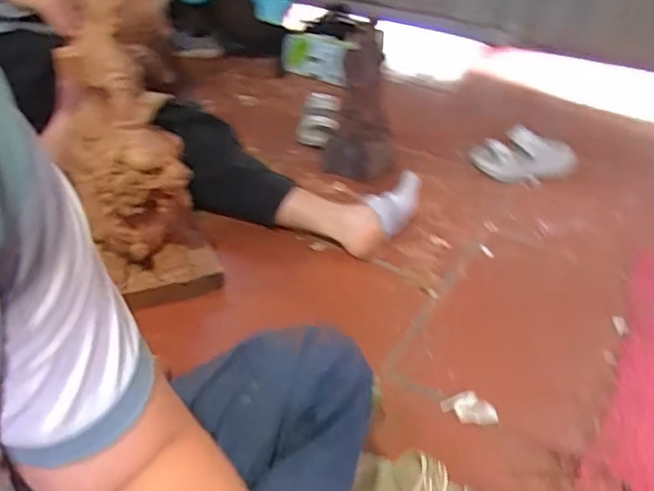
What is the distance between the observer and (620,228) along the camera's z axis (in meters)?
1.319

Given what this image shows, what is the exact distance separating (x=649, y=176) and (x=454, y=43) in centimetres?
101.3

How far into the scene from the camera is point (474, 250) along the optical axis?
47.69 inches

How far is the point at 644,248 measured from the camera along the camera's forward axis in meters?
1.273

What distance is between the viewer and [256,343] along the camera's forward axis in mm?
531

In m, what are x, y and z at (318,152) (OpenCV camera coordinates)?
(-0.022, -0.235, 1.498)

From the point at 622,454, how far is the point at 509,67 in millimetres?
1712

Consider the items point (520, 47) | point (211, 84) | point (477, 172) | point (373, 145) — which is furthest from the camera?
point (520, 47)

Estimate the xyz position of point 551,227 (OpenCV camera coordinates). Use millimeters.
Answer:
(488, -40, 1280)

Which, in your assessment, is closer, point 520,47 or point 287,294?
point 287,294

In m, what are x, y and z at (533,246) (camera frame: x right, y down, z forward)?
(0.427, 0.003, 1.216)

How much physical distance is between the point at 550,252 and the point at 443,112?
0.969m

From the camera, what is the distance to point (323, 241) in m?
1.150

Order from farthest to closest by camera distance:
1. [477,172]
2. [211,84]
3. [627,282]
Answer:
[211,84]
[477,172]
[627,282]

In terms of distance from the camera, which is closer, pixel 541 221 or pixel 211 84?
pixel 541 221

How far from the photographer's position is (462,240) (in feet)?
4.121

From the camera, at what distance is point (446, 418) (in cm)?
81.7

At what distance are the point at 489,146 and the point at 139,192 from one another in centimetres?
94.1

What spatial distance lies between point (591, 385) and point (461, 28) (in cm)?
167.0

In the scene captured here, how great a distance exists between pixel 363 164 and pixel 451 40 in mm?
1097

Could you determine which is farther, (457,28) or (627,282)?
(457,28)

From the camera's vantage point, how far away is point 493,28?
211.0cm

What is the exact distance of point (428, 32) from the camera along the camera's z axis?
2.236 m
